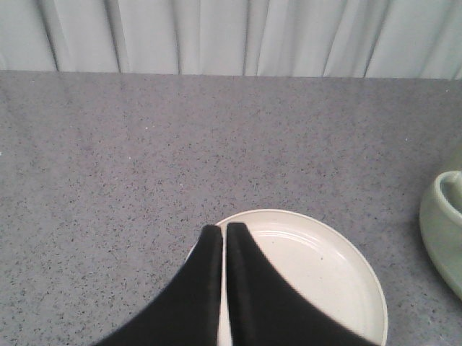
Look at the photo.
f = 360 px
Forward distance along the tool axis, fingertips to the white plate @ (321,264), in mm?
211
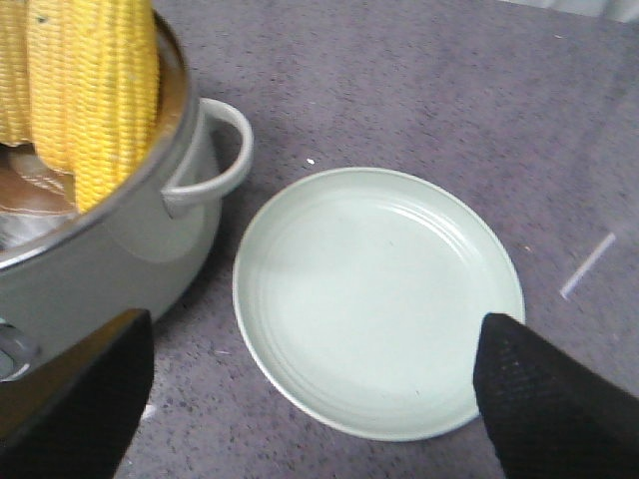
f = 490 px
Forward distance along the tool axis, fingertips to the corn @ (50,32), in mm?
205
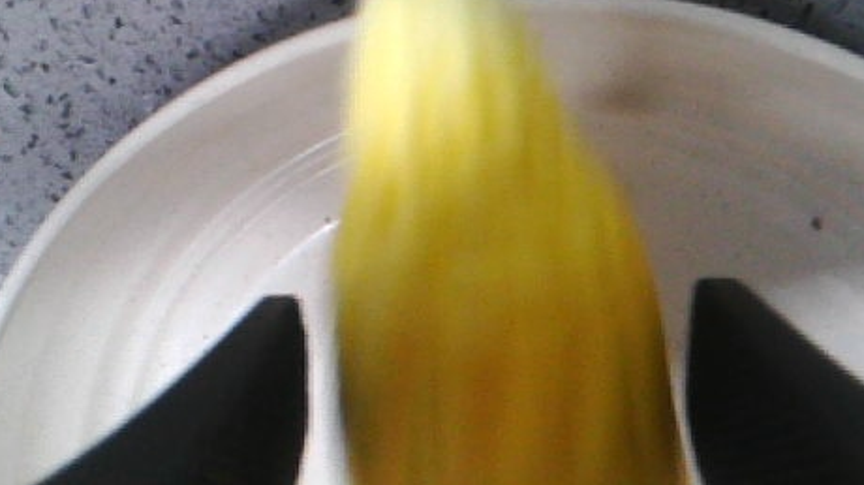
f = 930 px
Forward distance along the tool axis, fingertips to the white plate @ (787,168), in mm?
24
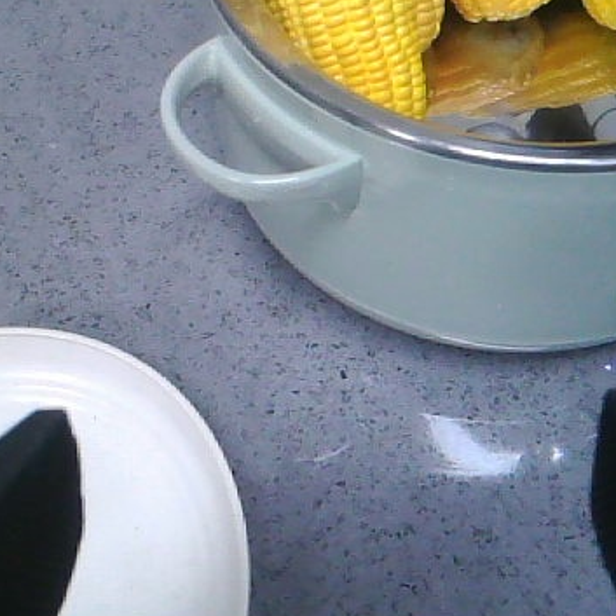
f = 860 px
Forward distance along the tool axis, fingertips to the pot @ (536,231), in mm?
144
